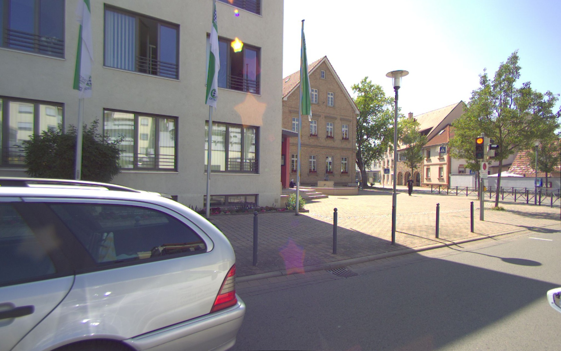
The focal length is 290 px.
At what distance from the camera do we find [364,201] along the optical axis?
53.2ft

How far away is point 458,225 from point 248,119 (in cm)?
849

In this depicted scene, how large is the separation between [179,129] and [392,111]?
735 centimetres

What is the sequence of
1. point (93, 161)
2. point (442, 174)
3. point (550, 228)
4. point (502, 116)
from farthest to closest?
point (442, 174) → point (502, 116) → point (550, 228) → point (93, 161)

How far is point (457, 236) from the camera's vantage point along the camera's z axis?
24.7 feet

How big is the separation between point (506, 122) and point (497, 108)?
2.70 feet

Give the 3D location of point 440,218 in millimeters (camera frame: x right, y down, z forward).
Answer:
(5918, 1448, 10770)

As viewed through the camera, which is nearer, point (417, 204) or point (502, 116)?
point (502, 116)

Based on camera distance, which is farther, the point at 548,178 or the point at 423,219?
the point at 548,178

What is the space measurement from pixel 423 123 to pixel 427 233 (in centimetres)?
5780

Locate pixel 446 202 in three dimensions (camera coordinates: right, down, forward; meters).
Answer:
(10.05, 1.47, 17.70)

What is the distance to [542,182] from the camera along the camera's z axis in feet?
101

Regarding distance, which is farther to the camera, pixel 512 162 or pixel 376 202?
pixel 512 162

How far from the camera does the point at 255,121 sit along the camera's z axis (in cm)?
1222

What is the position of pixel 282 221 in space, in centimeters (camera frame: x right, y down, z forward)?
(-2, 129, 887)

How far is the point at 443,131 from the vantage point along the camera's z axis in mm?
49508

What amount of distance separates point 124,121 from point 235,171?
4.33 meters

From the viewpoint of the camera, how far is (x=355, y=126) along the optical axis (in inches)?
1713

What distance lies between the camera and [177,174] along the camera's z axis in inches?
417

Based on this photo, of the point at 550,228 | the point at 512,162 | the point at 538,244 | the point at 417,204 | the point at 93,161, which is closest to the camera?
the point at 538,244

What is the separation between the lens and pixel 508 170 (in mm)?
39907

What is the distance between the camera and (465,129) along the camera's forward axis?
49.4 feet

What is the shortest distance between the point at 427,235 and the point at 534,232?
375cm
